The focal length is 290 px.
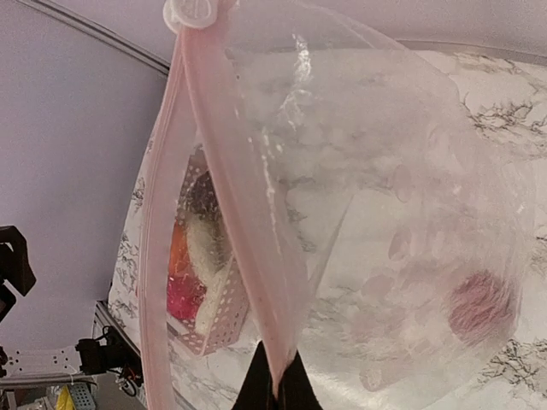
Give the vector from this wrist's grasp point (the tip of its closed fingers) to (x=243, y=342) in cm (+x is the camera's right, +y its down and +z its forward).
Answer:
(-3.8, 17.3, 34.2)

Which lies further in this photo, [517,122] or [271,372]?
[517,122]

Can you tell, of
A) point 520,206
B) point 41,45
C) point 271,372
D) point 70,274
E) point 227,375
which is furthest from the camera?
point 70,274

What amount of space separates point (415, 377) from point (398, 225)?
0.187 m

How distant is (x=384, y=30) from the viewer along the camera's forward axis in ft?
1.224

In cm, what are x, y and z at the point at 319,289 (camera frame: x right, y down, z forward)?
(6.8, 11.2, 36.7)

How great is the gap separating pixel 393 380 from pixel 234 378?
26.3 cm

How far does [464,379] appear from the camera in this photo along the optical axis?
243mm

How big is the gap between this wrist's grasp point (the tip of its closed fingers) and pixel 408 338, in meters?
0.279

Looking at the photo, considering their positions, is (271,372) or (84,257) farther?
(84,257)

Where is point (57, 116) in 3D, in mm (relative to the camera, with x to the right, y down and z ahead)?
(-521, -214, 588)

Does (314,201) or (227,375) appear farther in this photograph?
(227,375)

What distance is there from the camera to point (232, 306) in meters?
0.415

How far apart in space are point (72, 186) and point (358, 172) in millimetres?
691

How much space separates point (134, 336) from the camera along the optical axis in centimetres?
61.7

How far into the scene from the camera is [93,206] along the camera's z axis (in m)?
0.714

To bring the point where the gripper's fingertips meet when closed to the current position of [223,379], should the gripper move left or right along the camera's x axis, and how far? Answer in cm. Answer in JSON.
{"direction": "left", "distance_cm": 7.5}

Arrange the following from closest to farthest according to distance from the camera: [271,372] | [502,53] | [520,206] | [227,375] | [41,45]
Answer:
[271,372] < [520,206] < [502,53] < [227,375] < [41,45]

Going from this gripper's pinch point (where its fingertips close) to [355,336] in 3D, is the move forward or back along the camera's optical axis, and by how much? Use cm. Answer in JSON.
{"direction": "forward", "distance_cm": 23.8}

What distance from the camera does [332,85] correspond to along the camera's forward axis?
0.390m

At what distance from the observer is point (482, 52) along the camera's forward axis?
0.291 metres

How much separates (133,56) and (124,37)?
66mm

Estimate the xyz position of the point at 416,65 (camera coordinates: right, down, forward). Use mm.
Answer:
(211, -192, 347)

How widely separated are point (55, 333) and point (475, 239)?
1.003 meters

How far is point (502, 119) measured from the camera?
0.271 metres

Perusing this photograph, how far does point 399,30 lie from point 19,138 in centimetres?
81.5

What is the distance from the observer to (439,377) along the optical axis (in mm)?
258
